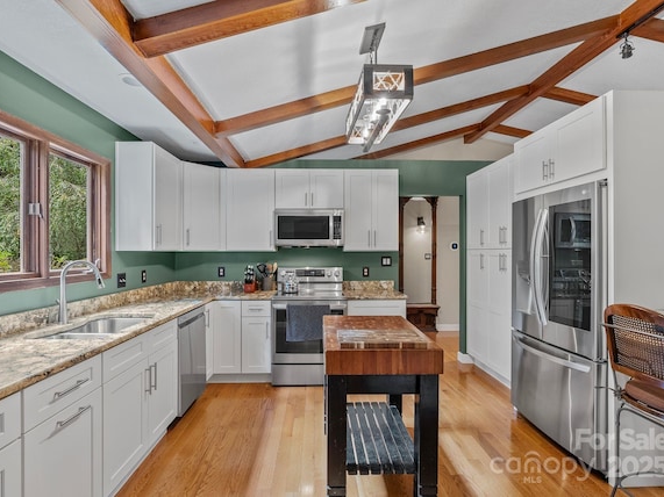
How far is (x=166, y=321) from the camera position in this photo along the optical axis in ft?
8.76

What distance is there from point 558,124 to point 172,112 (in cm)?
262

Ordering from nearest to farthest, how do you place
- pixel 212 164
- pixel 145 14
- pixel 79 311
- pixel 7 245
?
1. pixel 145 14
2. pixel 7 245
3. pixel 79 311
4. pixel 212 164

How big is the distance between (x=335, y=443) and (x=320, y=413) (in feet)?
4.88

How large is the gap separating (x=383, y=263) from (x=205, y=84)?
285 centimetres

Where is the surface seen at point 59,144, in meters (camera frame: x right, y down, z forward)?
(-1.80, -0.69, 2.51)

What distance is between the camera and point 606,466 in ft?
7.50

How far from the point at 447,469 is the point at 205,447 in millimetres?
1611

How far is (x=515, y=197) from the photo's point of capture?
333 centimetres

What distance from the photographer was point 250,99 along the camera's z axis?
281 cm

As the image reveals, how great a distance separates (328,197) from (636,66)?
2.94m

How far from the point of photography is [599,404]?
231 centimetres

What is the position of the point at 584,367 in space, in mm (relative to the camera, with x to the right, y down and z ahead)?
(1536, 726, 2392)

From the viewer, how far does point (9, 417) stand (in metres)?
1.27

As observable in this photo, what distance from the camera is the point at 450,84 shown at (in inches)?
134

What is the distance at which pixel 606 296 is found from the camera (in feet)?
7.48

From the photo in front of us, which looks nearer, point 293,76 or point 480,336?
point 293,76

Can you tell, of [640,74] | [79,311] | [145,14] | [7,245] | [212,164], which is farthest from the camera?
[212,164]

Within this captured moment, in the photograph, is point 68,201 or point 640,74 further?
point 640,74

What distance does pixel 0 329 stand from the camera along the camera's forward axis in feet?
6.45

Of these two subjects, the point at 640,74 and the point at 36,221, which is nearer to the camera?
the point at 36,221

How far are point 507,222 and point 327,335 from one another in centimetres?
237

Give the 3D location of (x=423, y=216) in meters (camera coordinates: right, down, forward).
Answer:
(1.61, -0.56, 6.82)
